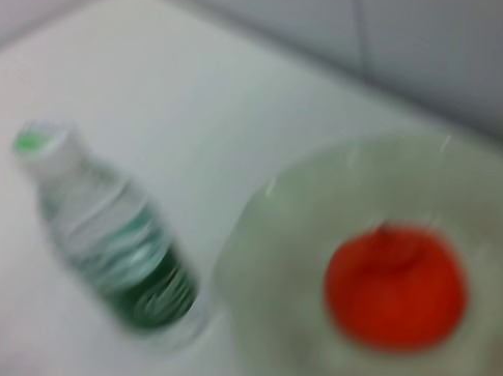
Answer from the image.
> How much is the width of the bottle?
5.8 centimetres
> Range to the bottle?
33.9 centimetres
